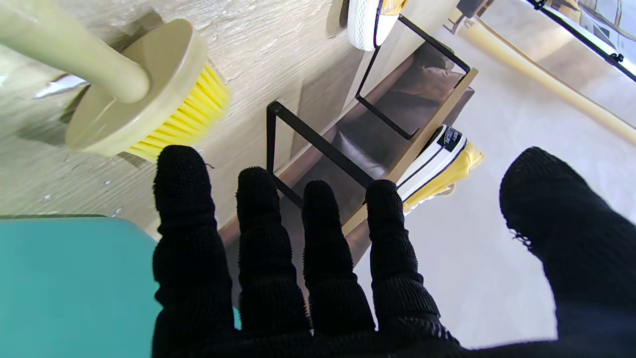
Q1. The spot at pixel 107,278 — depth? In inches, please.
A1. 6.1 in

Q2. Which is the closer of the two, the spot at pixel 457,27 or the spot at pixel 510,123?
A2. The spot at pixel 510,123

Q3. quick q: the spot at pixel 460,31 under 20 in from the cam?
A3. No

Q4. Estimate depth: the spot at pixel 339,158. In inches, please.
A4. 11.6 in

